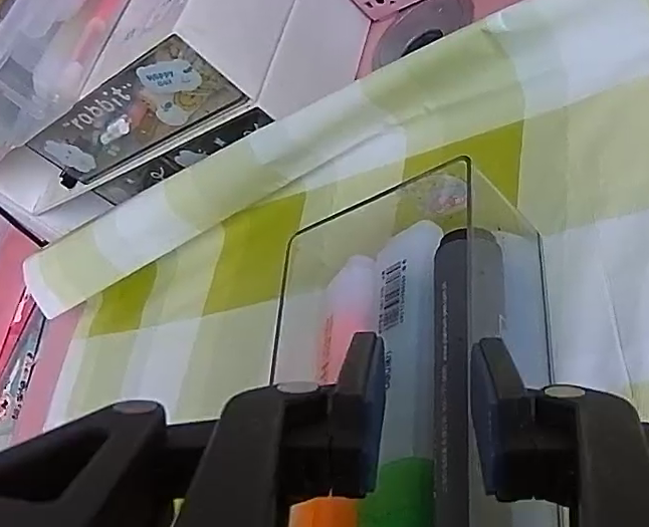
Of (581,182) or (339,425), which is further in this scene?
(581,182)

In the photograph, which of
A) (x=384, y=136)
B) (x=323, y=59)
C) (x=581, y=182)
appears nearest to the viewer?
(x=581, y=182)

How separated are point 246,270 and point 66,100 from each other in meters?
0.120

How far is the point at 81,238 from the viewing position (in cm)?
38.5

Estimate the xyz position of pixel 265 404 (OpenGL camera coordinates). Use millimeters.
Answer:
(-8, -19, -99)

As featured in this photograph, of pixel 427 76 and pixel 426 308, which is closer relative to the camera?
pixel 426 308

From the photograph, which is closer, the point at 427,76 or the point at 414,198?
the point at 414,198

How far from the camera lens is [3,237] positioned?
0.668 metres

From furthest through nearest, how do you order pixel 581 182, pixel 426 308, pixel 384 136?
1. pixel 384 136
2. pixel 581 182
3. pixel 426 308

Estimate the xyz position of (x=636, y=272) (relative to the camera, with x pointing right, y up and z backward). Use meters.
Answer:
(0.090, -0.004, -0.205)

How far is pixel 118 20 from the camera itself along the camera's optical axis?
0.357 metres

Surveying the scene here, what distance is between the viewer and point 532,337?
0.210 meters

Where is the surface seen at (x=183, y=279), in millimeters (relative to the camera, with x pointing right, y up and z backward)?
(-73, -9, -385)

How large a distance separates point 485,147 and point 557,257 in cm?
6.5

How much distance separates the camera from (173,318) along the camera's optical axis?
374 millimetres

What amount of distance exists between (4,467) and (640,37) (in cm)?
24.2

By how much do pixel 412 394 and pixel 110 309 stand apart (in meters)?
0.276

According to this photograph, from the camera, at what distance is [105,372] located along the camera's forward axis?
398 millimetres

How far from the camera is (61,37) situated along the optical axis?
1.108 feet

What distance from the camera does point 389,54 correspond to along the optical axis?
1.168 feet

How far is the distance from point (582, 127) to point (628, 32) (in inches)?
1.55

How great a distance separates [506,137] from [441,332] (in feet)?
0.341

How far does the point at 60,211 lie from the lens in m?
0.454
